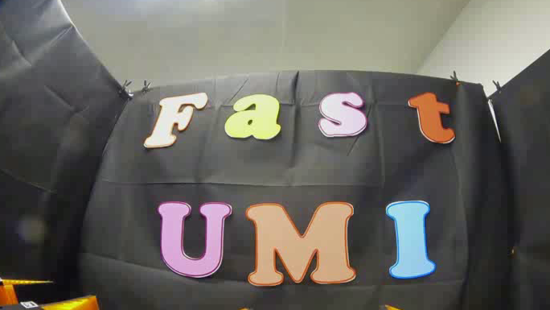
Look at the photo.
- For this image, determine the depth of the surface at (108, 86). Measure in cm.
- about 117.3 centimeters
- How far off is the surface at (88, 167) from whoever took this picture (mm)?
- about 1035 millimeters
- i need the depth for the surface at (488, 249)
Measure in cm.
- about 69.1 centimeters
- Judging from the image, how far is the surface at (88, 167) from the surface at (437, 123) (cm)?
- about 159.3 centimeters
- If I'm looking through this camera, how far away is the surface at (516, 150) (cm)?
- about 86.1 centimeters
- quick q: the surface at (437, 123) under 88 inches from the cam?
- yes
